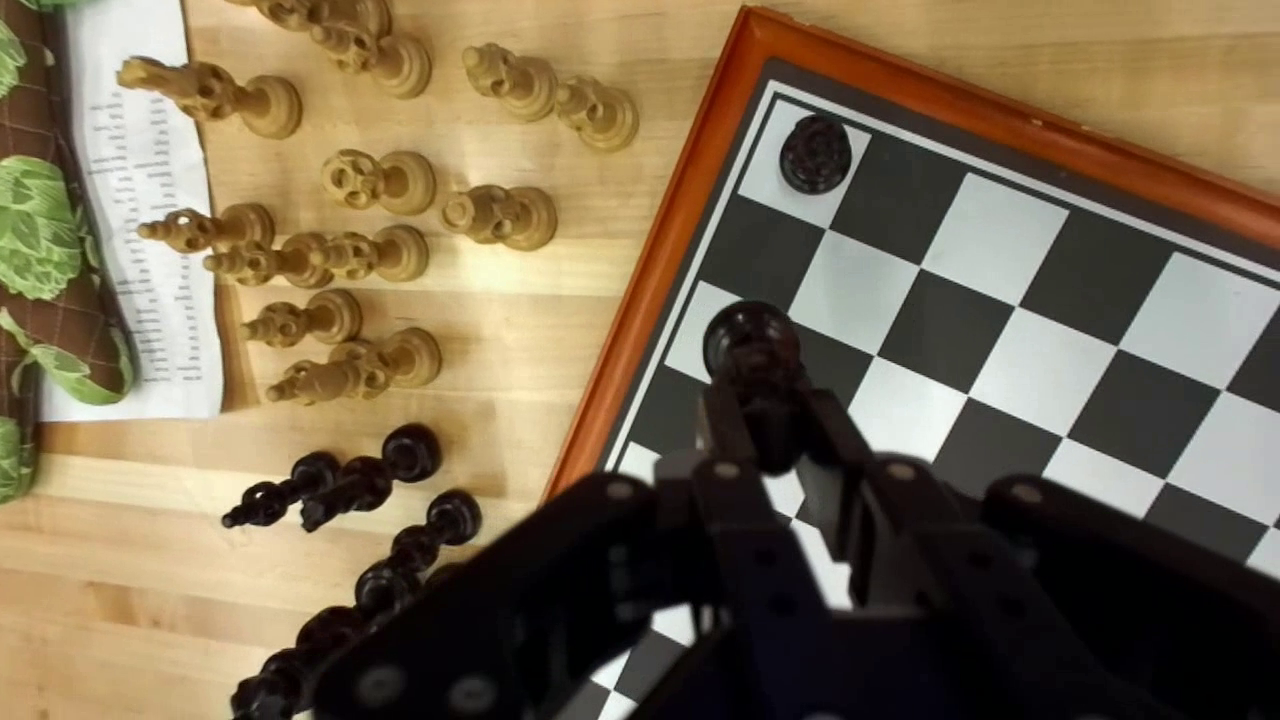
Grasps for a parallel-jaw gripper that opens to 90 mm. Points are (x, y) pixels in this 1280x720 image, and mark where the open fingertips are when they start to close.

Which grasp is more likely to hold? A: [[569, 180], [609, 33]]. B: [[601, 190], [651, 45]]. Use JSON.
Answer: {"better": "A", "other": "slips"}

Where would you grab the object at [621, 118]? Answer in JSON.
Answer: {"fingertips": [[534, 80], [652, 142]]}

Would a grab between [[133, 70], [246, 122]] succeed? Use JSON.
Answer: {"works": true}

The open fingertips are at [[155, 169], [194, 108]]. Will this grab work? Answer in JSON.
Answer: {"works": false, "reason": "finger_hits_object"}

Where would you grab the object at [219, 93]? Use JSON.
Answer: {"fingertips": [[162, 51], [218, 129]]}

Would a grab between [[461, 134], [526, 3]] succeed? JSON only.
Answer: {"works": true}

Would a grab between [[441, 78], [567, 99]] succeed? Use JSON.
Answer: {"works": true}

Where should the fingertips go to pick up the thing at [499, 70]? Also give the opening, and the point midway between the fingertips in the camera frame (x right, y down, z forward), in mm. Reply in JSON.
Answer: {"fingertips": [[462, 117], [554, 40]], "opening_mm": 51, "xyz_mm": [-56, -117, 306]}

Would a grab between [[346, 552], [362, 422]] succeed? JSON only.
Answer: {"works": true}

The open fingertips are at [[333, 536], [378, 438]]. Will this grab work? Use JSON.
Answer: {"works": true}

